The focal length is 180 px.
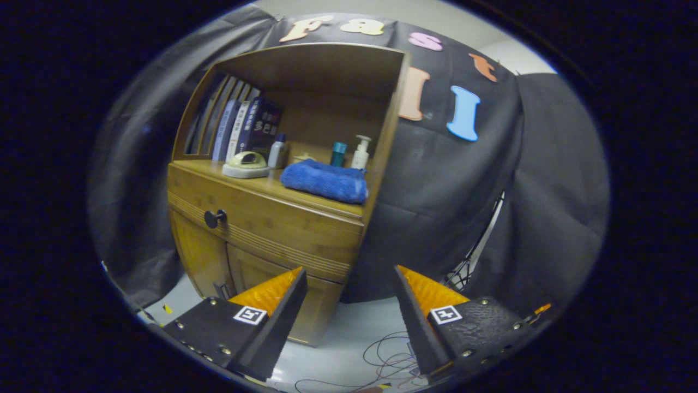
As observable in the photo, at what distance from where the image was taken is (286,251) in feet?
0.994

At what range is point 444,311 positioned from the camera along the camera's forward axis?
66mm

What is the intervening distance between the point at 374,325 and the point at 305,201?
0.919 m

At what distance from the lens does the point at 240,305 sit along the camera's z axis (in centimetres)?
6.6

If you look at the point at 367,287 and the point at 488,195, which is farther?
the point at 367,287

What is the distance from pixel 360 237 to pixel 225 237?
290mm

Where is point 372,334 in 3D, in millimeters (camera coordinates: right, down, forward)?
(100, 784, 682)

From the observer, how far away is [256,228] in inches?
11.61

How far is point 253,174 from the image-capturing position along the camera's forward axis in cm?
34.7

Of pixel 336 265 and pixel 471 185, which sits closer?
pixel 336 265

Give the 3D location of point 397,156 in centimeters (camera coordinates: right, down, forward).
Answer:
(17.1, -21.0, 66.5)

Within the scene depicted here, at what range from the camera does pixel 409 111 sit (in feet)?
1.977

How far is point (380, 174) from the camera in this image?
0.904 feet

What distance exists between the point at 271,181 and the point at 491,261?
3.490 feet

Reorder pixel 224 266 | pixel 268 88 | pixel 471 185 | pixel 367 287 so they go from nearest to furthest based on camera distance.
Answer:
1. pixel 224 266
2. pixel 268 88
3. pixel 471 185
4. pixel 367 287

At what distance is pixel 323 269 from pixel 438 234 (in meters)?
0.644

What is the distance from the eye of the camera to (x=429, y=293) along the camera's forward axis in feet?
0.305

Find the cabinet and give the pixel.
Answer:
[305, 305]
